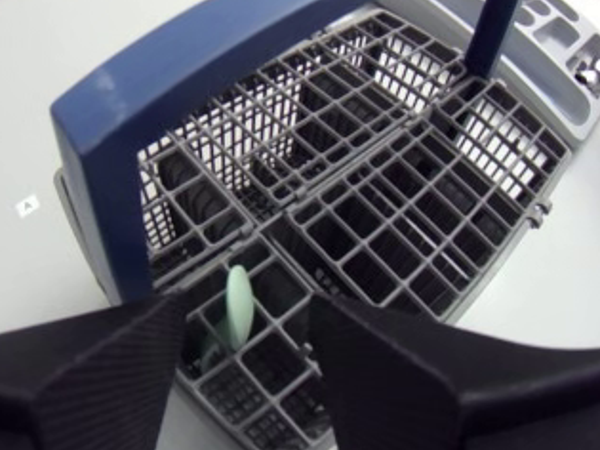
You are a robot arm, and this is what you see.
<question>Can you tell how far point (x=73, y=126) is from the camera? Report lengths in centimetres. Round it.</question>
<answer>Approximately 6cm</answer>
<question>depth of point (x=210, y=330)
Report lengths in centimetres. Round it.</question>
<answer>Approximately 13cm</answer>
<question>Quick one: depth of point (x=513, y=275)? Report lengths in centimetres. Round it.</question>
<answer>Approximately 30cm</answer>
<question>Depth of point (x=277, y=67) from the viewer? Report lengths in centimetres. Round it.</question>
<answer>Approximately 20cm</answer>
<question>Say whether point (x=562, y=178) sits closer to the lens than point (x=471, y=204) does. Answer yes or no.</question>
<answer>No</answer>
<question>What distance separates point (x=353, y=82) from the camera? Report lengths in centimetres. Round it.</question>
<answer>Approximately 21cm</answer>
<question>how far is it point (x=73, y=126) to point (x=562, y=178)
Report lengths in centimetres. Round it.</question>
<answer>Approximately 41cm</answer>
